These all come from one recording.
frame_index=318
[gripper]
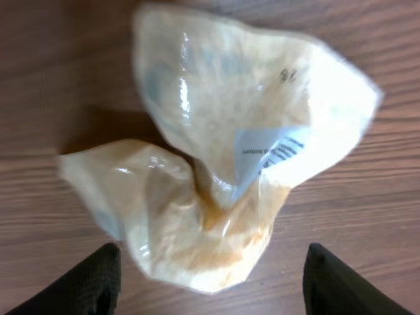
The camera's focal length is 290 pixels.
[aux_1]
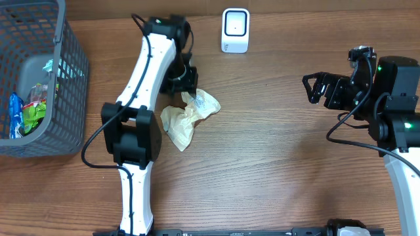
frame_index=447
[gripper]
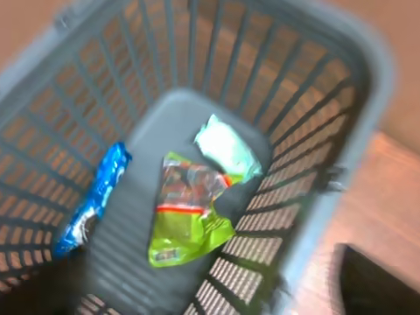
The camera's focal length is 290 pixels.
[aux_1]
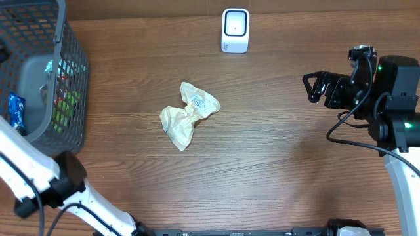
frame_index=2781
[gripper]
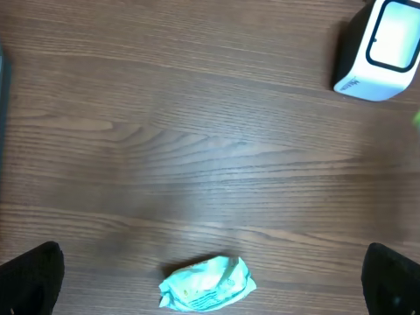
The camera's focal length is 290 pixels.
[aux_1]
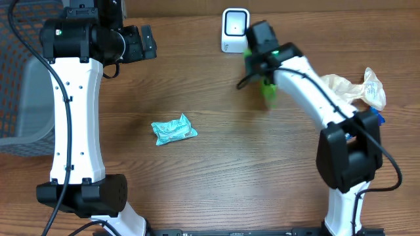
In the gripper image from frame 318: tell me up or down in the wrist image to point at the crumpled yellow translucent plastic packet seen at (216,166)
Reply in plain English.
Up, as the camera sees it.
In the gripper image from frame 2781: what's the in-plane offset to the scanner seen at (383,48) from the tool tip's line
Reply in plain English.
Correction is 23.0cm right and 3.9cm up.
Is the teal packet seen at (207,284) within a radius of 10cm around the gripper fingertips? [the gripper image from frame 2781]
no
